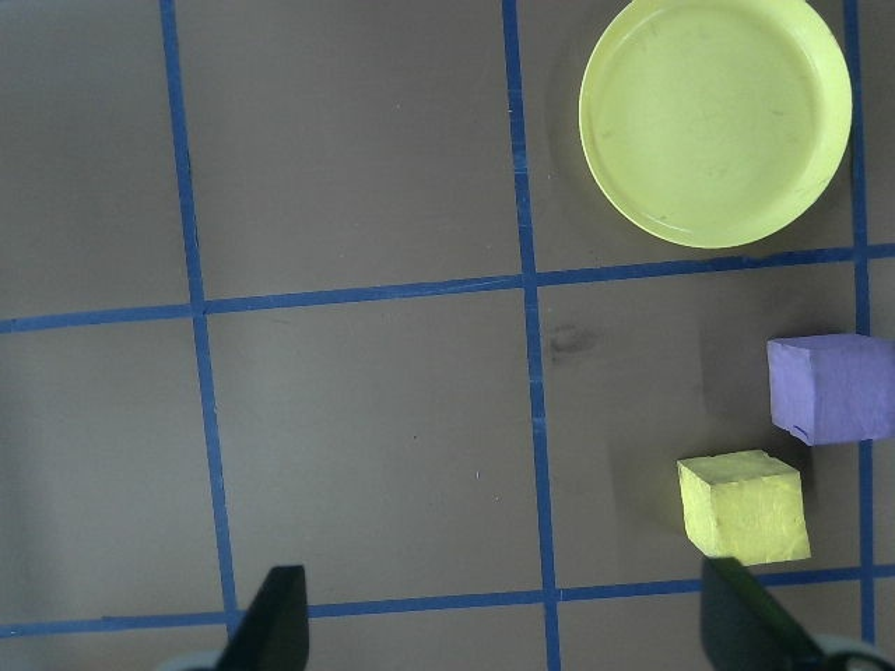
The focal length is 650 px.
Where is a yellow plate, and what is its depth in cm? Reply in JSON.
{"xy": [716, 101], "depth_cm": 45.5}
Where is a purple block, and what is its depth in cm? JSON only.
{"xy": [831, 380], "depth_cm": 41.3}
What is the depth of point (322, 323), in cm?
47.7
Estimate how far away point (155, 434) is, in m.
0.487
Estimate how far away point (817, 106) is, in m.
0.451
